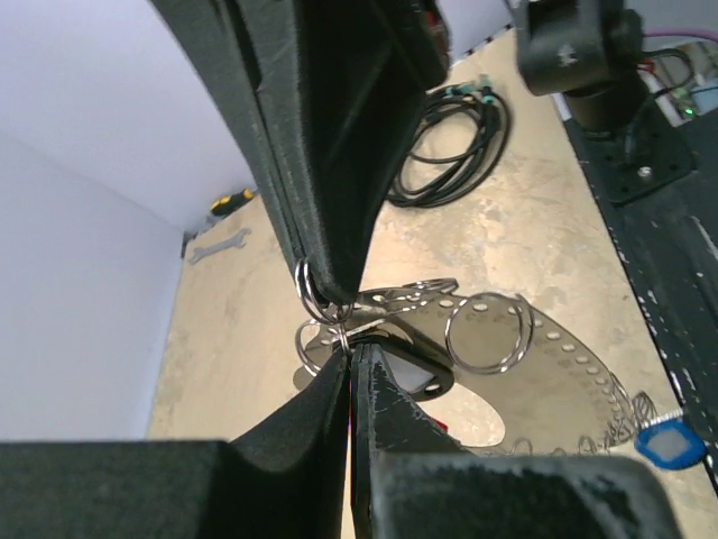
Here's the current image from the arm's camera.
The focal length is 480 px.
1. Pixel (499, 82) is how far from the camera?
~586 mm
2. Depth comparison between pixel (445, 106) and pixel (138, 156): which is farther?
pixel (138, 156)
3. depth from camera for pixel (140, 244)
~925 mm
4. For pixel (167, 429) and pixel (715, 506), which is farther from the camera?
pixel (167, 429)
5. Compute the depth of pixel (325, 297) in camera coordinates.
~132 mm
6. In three-dimensional space, how far apart are pixel (138, 156) and pixel (445, 106)?
~548 mm
